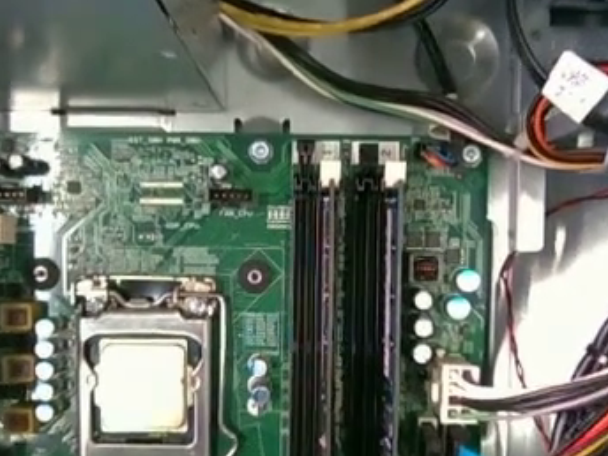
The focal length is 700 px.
Say the depth of the motherboard @ (170,182). -> Roughly 24.6 centimeters.
how far apart the spot at (133,43) and the motherboard @ (170,182) -> Around 8.1 centimeters, point to point.
How far away does the spot at (280,211) sit from the point where this was shot? -> Close to 24.5 centimeters.
Does the spot at (152,197) fall at a range of less than 10 centimeters from the camera? Write 1 for yes and 0 for no. -> 0
Which is nearer to us in this shot, the spot at (9,66) or the spot at (115,334)? -> The spot at (9,66) is nearer the lens.
In terms of distance to the camera, which is greater: the spot at (133,43) or the spot at (4,80)? -> The spot at (4,80), by depth.
